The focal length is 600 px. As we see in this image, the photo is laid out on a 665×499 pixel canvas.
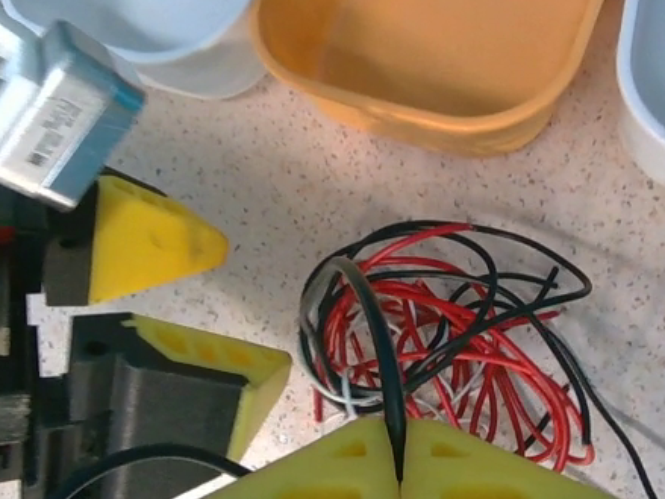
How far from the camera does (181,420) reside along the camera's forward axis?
0.567ft

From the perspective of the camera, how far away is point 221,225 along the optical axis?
341mm

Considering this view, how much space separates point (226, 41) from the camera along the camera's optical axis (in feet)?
0.97

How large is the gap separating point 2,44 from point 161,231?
0.09 m

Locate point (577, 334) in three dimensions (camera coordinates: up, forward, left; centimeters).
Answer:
(-4.1, 27.5, -11.8)

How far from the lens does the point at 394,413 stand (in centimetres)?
8.8

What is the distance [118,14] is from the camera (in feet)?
1.29

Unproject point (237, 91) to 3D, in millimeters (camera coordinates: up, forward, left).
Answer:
(92, 350, 55)

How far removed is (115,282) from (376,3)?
22.3 cm

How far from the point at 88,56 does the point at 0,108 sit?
25 mm

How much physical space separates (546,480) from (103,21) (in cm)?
40.0

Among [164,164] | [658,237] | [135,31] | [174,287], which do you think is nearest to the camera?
[658,237]

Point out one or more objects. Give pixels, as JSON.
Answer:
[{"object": "red cable", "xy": [503, 379]}, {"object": "black cable", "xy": [388, 364]}]

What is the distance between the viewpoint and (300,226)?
1.078ft

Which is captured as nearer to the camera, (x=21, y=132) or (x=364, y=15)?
(x=21, y=132)

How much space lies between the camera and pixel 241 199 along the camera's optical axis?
0.34 m

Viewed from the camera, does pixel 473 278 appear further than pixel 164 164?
No

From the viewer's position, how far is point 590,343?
0.894 ft
